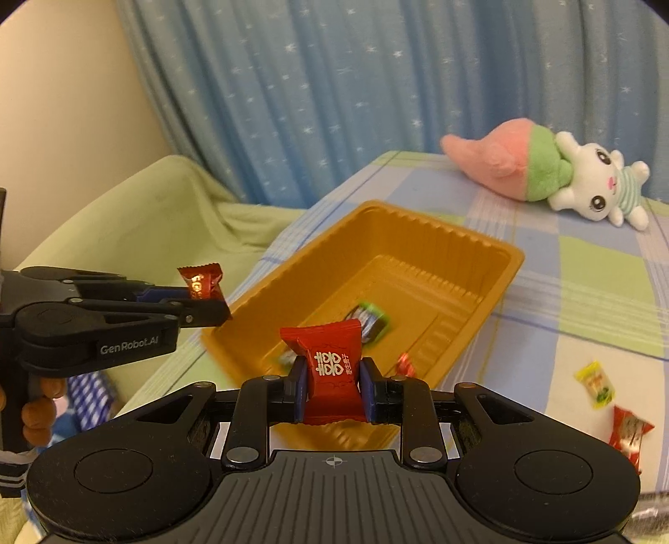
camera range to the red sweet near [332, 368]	0.135 metres
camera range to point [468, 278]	0.325 metres
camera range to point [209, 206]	1.162 metres
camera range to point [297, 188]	1.117 metres
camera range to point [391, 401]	0.094 metres
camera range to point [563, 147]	0.341 metres
